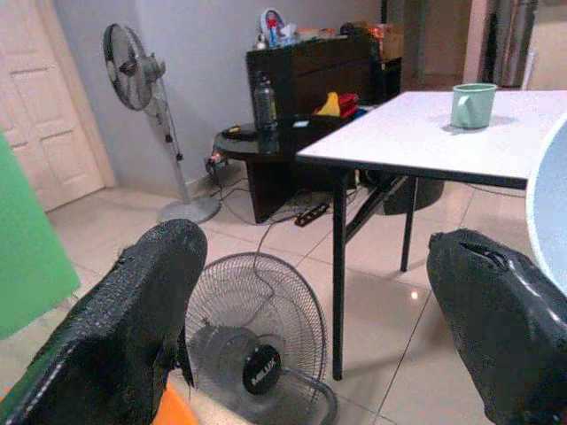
From the lens, the spot at (178, 209) is about 1979 millimetres away.
Relative to the camera, the spot at (491, 88) sits at a depth of 710 millimetres.
The estimated depth of the spot at (288, 372) from the camera is 817 millimetres.
The vector from the spot at (288, 372) to the spot at (178, 209) has a length of 1357 millimetres.
As far as I can tell, the spot at (316, 335) is 832 millimetres from the camera.
The distance between the lens and the spot at (460, 350) is 84 millimetres.
As far as I can tell, the spot at (93, 318) is 59 millimetres from the camera.
The range from the camera to the spot at (459, 125) is 751 millimetres.
